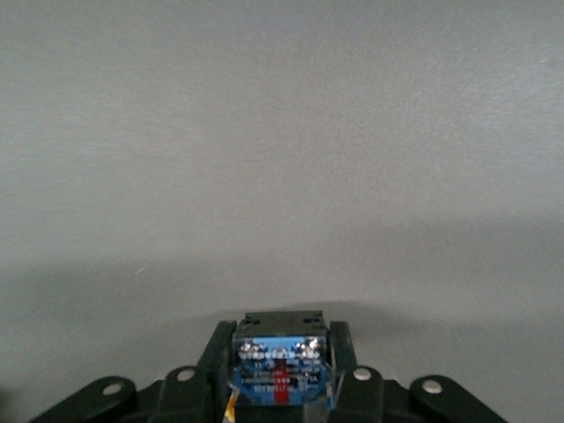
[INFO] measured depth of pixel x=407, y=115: 18.8 cm
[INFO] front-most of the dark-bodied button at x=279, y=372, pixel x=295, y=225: the dark-bodied button at x=279, y=372
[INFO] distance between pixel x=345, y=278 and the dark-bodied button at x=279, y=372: 6.8 cm
